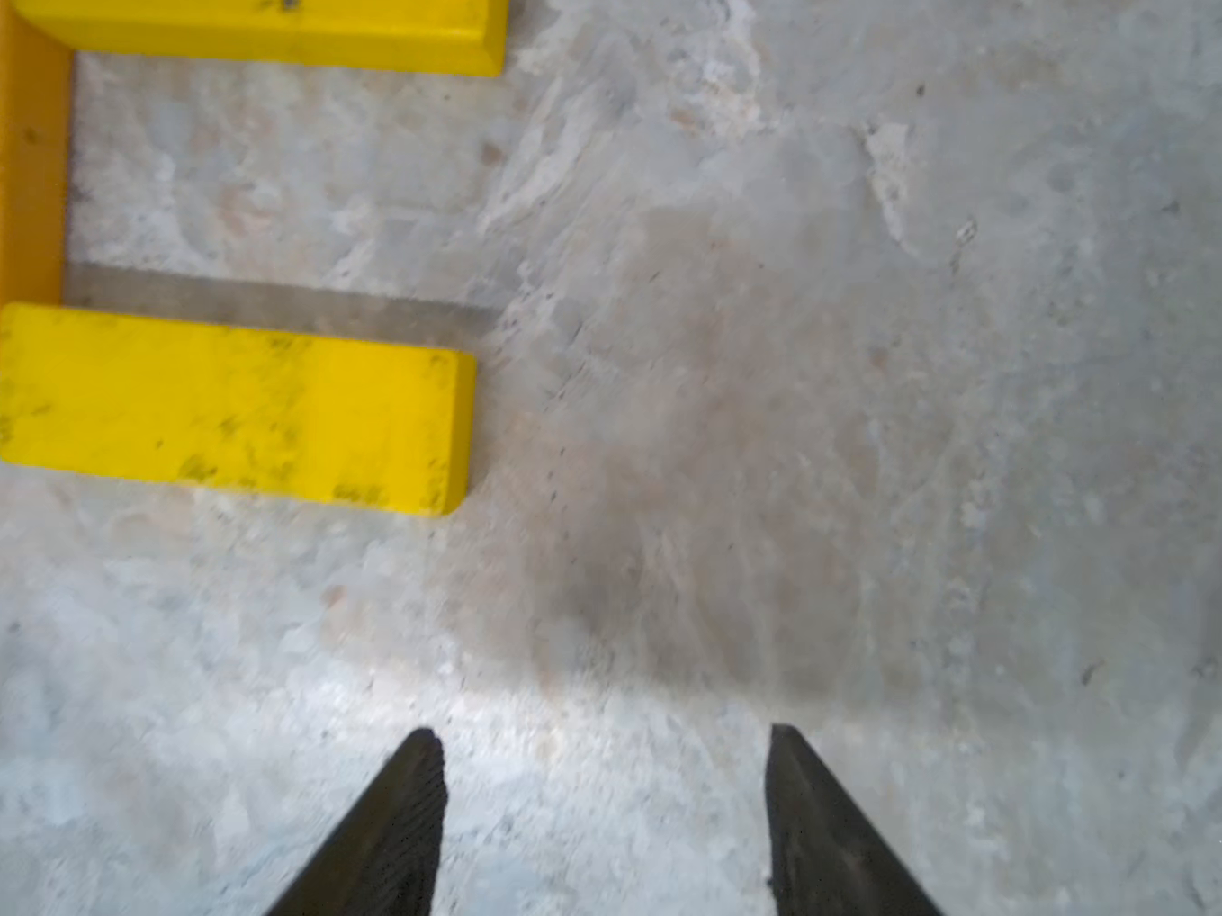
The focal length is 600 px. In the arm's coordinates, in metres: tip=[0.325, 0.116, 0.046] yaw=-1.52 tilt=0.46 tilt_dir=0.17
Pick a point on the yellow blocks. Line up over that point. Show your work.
Yellow blocks: pixel (235, 407)
Spot straight below the gripper: (608, 658)
Error right in the picture ≈ -0.073 m
Error up in the picture ≈ 0.050 m
Picture right, in the arm's axes = (cos(yaw), sin(yaw)) = (cos(-1.52), sin(-1.52)) = (0.051, -0.999)
Picture up, in the arm's axes = (-sin(yaw), cos(yaw)) = (0.999, 0.051)
Move = error right × picture right + error up × picture up = -0.073 × (0.051, -0.999) + 0.050 × (0.999, 0.051) = (0.046, 0.075) m
New position = tip + move = (0.325, 0.116) + (0.046, 0.075) = (0.371, 0.191) m
Length of the move = √(0.046² + 0.075²) = 0.088 m
Lined up before moving (within 0.02 m)? 0.088 ≥ 0.02, so no
